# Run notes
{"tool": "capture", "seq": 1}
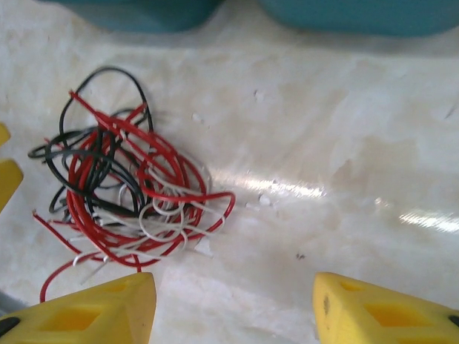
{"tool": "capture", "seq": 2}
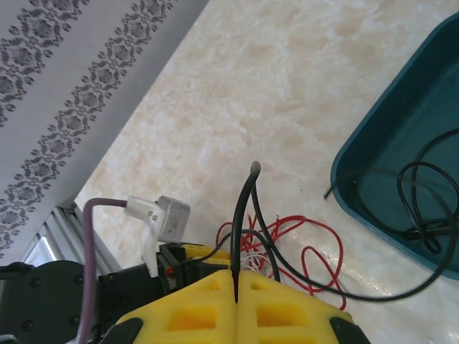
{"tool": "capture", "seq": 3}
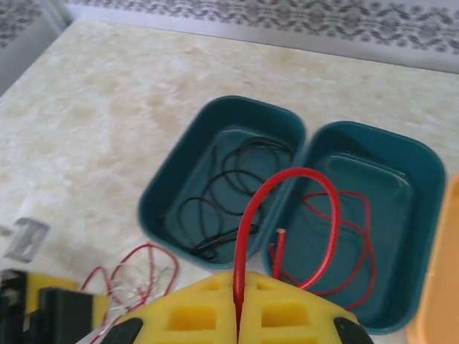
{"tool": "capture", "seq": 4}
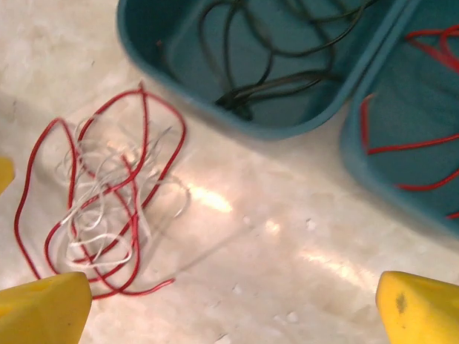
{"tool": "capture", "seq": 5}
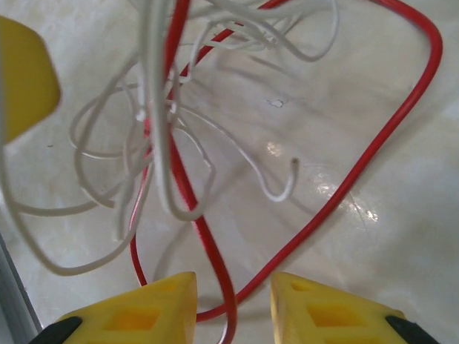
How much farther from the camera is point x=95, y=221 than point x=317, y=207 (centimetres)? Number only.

5.7

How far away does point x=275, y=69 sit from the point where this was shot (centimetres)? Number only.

12.4

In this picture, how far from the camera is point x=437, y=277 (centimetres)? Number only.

8.3

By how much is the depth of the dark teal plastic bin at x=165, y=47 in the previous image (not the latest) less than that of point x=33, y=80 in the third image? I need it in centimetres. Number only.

39.0

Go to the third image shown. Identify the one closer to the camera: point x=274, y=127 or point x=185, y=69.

point x=274, y=127

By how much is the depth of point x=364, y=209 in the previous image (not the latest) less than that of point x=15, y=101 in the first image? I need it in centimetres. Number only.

7.5

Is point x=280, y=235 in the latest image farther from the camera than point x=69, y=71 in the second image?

nope

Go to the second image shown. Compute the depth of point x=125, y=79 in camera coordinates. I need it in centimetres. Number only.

64.7

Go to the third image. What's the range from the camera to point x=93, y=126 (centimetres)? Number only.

54.5

